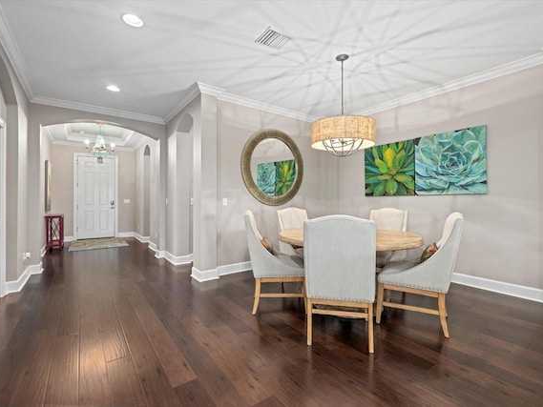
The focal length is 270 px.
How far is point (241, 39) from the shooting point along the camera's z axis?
257 cm

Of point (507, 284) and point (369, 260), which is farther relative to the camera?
point (507, 284)

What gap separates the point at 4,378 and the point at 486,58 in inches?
194

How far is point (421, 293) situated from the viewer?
2182 millimetres

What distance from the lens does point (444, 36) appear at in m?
2.47

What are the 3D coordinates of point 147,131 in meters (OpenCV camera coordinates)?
(-2.26, -1.32, 4.91)

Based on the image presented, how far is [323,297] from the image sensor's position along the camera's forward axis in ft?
6.77

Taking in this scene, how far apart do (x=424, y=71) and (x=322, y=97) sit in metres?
1.37

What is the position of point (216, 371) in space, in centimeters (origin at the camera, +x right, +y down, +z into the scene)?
(-35, 108, 172)

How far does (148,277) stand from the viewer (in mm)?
3800

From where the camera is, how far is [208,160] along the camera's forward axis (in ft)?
12.2

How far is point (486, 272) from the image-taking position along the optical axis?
10.4 ft

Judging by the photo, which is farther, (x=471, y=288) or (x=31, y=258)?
(x=31, y=258)

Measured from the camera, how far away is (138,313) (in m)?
2.62

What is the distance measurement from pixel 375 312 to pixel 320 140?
1.80 m

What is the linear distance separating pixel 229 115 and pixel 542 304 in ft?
14.2

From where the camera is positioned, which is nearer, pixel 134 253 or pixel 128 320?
pixel 128 320

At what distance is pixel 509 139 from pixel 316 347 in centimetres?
315

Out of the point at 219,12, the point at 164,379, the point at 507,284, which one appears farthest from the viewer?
the point at 507,284

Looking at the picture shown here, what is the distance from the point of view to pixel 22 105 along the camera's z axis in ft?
11.3

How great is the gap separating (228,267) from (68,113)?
343 centimetres

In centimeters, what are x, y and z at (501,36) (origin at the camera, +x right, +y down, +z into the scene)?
(217, -158, 247)

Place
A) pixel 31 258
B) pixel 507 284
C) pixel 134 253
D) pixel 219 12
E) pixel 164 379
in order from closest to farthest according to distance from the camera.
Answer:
pixel 164 379 → pixel 219 12 → pixel 507 284 → pixel 31 258 → pixel 134 253
